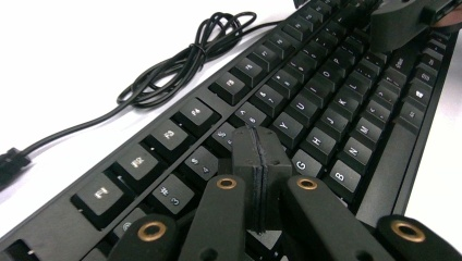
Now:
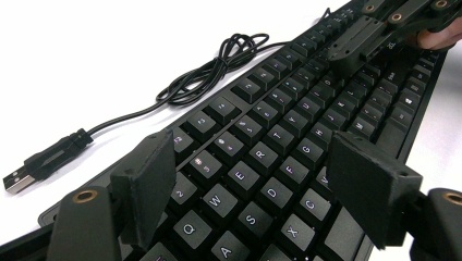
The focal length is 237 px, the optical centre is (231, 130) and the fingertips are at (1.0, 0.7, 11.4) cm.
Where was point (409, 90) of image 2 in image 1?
[419, 81]
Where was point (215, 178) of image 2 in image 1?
[185, 213]
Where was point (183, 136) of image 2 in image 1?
[145, 156]
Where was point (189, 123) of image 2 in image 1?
[152, 137]
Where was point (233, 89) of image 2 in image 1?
[211, 87]
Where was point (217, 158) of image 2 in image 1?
[189, 183]
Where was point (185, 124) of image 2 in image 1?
[148, 139]
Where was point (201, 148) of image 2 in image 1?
[167, 171]
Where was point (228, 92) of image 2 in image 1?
[204, 92]
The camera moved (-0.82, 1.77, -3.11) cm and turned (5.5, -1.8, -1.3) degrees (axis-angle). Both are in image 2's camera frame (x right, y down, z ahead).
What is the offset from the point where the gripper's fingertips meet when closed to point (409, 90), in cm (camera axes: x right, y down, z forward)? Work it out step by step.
In image 1: (419, 81)
Lens distortion: small
Corrected for the turn = (419, 81) rotated by (-5.5, 1.8, 1.3) degrees = (429, 108)
Disparity in x = 429 - 409 = 20 px
Pixels from centre = 429 - 231 = 198 px
Depth = (focal length × move right - pixels from centre × move ahead) / disparity = (237 × (-0.82) - 198 × (-3.11)) / 20 = (-194.34 - (-615.78)) / 20 = 421.44 / 20 = 21.1 cm
Right of the camera ≈ 16.0 cm
Down from the camera ≈ -3.6 cm
From the fingertips = (right, down, depth) - fingertips = (16.0, -3.6, 21.1) - (1.0, 0.7, 11.4) = (15.0, -4.3, 9.7) cm
Would the fingertips close on that exact spot? no
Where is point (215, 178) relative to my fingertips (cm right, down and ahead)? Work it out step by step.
In image 1: (185, 213)
Lens distortion: small
Corrected for the turn = (185, 213) rotated by (-5.5, 1.8, 1.3) degrees = (189, 238)
Disparity in y = 238 - 178 = 60 px
Pixels from centre = 238 - 130 = 108 px
Depth = (focal length × move down - pixels from centre × move ahead) / disparity = (237 × 1.77 - 108 × (-3.11)) / 60 = (419.49 - (-335.88)) / 60 = 755.37 / 60 = 12.6 cm
Right of the camera = (x - centre x) × depth / focal length = (215 - 231) × 12.6 / 237 = -0.9 cm
Down from the camera = (y - centre y) × depth / focal length = (178 - 130) × 12.6 / 237 = 2.6 cm
From the fingertips = (right, down, depth) - fingertips = (-0.9, 2.6, 12.6) - (1.0, 0.7, 11.4) = (-1.9, 1.9, 1.2) cm
Would the fingertips close on that exact spot? no
